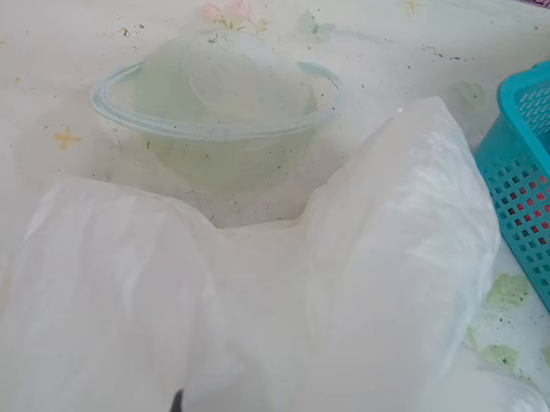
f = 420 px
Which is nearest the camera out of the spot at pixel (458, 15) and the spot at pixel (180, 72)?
The spot at pixel (180, 72)

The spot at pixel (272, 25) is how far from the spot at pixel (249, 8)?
3.5 centimetres

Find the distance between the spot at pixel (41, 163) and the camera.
36.1 centimetres

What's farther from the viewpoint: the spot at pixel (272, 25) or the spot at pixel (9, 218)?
The spot at pixel (272, 25)

